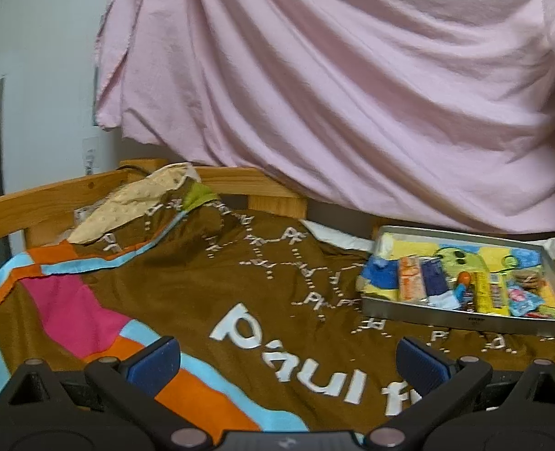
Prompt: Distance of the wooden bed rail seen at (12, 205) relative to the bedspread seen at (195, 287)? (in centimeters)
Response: ~31.4 centimetres

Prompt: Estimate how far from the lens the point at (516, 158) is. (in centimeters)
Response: Estimated at 61.2 centimetres.

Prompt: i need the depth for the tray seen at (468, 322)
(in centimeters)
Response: Roughly 40.2 centimetres from the viewpoint.

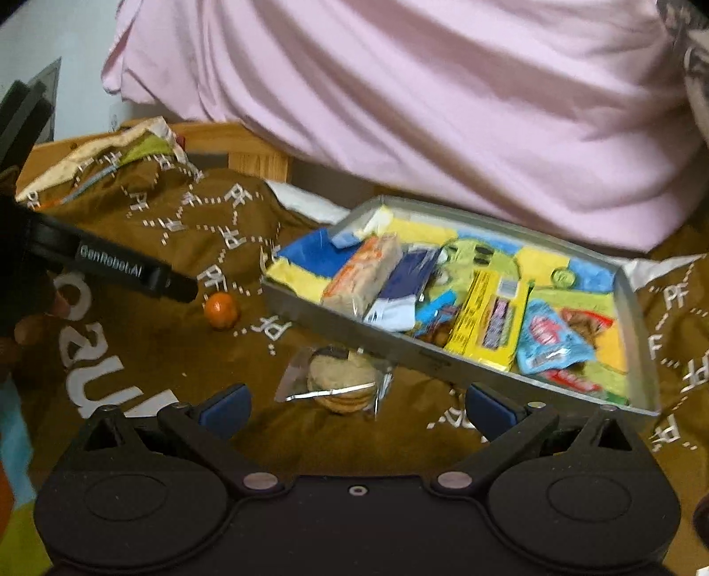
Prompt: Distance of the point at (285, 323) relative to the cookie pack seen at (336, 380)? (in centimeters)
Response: ~9.8 centimetres

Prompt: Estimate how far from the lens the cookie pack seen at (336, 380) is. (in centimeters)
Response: Estimated at 21.8 centimetres.

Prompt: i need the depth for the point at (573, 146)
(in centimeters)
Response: Roughly 36.6 centimetres from the viewpoint.

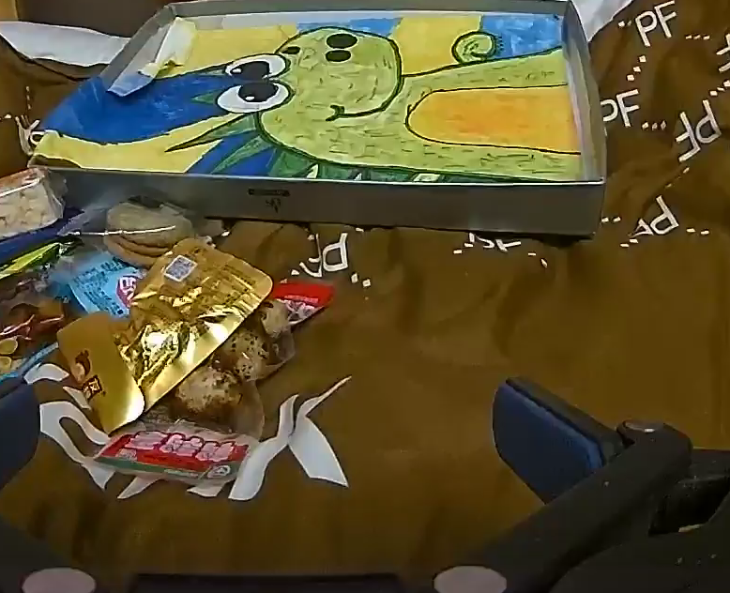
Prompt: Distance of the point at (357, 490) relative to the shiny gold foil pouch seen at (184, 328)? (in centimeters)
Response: ~12.5 centimetres

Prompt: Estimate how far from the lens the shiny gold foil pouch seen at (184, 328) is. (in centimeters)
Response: Estimated at 31.9 centimetres.

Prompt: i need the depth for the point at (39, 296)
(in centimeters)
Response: Roughly 34.4 centimetres from the viewpoint.

